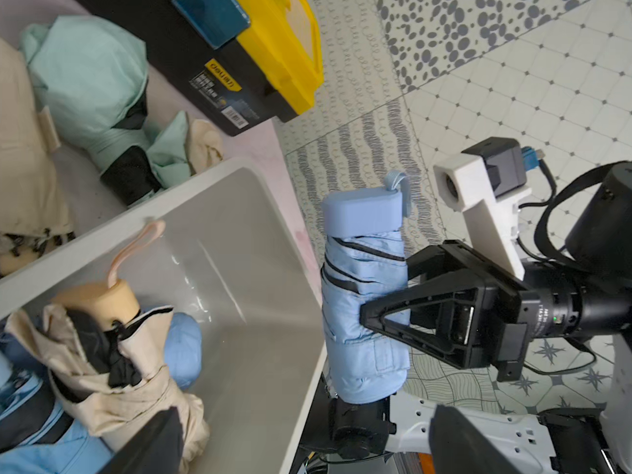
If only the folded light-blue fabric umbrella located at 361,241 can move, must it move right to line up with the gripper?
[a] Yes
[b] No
b
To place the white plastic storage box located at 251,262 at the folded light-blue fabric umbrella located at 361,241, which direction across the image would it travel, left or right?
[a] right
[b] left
a
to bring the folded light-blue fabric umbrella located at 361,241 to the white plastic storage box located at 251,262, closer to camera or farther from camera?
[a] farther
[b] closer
a
